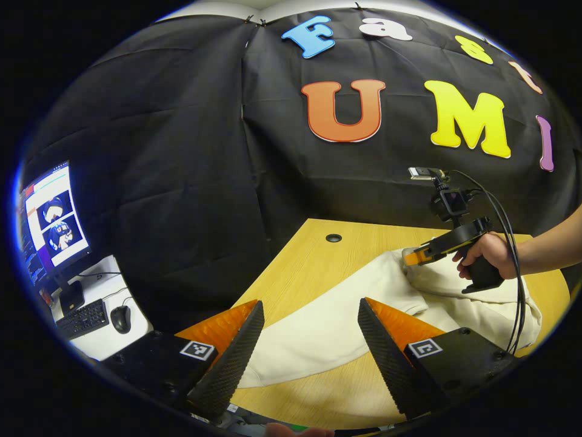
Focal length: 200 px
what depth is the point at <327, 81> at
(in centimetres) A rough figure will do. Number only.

55

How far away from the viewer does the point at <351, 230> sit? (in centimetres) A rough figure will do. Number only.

65

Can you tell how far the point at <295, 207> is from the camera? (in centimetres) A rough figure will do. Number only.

84

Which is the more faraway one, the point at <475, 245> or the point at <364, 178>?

point at <364, 178>

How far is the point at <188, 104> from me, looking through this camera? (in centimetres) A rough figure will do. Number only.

57

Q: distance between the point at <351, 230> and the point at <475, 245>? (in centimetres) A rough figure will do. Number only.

46

